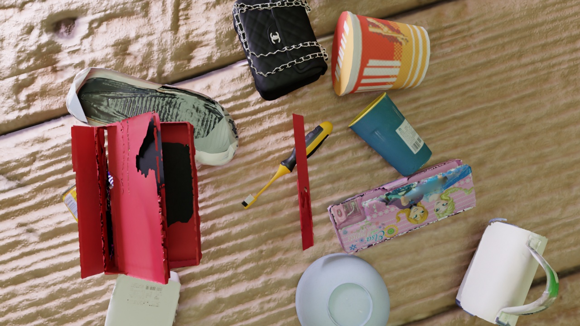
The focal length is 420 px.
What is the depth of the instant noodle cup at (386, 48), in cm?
64.5
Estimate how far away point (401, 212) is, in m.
0.62
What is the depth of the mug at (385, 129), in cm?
65.7
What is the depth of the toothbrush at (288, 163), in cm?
67.4
